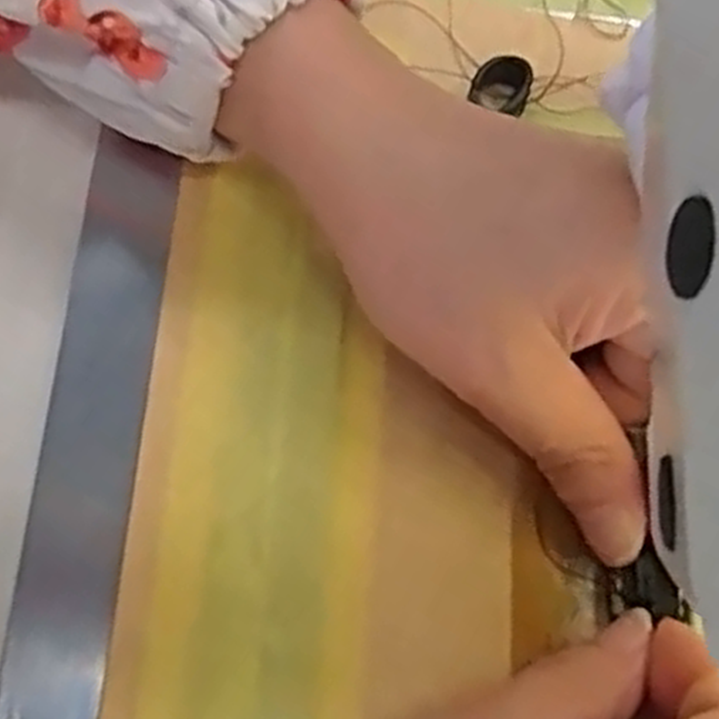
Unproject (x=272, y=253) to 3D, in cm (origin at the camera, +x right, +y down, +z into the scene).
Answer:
(-2.1, -2.6, 24.8)

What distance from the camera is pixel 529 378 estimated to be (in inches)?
8.37

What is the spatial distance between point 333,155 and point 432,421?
0.227ft

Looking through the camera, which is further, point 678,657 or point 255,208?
point 255,208

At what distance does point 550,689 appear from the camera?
7.93 inches

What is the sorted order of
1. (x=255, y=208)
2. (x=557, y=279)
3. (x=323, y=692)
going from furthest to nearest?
(x=255, y=208), (x=323, y=692), (x=557, y=279)

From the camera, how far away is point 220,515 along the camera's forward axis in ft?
0.754

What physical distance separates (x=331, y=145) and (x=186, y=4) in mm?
41

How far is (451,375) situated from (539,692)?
0.063m

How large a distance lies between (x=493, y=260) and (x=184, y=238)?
0.281 feet

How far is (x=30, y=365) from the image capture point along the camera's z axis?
240 millimetres

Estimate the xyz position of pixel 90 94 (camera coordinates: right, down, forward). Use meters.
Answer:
(-0.064, -0.063, 0.238)

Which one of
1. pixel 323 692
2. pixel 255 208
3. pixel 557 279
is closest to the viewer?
pixel 557 279

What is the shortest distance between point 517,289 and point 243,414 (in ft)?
0.235

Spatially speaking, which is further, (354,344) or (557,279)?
(354,344)

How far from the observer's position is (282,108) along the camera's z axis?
213 millimetres

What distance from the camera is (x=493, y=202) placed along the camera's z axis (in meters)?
0.200

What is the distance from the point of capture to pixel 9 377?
0.239 m

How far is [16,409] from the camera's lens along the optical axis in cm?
23.7

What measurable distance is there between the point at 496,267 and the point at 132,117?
9.3 centimetres

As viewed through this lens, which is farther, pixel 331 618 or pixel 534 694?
pixel 331 618

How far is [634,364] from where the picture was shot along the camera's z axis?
22.1 centimetres

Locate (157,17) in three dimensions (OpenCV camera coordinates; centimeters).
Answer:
(-4.2, -7.0, 20.6)
